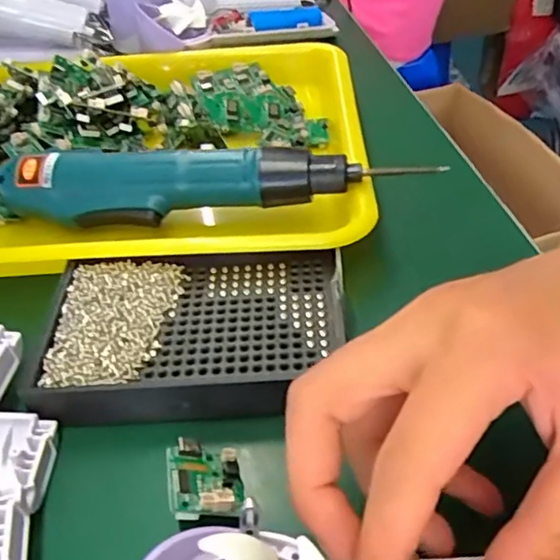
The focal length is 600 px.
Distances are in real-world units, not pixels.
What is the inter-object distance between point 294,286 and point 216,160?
3.30 inches

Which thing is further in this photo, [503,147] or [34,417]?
[503,147]

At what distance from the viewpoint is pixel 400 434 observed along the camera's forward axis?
0.529 ft

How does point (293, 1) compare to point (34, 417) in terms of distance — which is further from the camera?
point (293, 1)

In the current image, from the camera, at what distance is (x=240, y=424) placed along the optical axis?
0.255 meters

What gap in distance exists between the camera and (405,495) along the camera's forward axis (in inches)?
6.13

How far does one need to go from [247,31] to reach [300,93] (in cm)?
7.5

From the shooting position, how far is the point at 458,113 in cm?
108.6

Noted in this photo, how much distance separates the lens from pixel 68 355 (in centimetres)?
26.3

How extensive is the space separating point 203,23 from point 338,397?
400mm

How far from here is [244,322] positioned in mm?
278

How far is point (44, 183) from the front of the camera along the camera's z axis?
33.2 centimetres

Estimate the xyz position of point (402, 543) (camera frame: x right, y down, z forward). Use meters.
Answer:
(0.032, 0.069, 0.156)

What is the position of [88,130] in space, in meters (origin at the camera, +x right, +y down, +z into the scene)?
(-0.126, -0.098, 0.392)

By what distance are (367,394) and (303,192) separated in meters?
0.169

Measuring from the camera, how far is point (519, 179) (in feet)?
3.695

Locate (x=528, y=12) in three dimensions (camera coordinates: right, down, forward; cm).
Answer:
(62.5, -67.5, 150.5)

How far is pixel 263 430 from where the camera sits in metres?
0.254

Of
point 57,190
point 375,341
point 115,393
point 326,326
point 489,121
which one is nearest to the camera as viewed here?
point 375,341

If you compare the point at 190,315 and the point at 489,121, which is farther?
the point at 489,121

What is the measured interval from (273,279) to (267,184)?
0.057m

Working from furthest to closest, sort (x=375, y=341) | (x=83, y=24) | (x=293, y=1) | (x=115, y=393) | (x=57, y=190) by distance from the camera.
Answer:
(x=293, y=1) > (x=83, y=24) > (x=57, y=190) > (x=115, y=393) > (x=375, y=341)

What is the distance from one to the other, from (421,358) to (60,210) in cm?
23.6
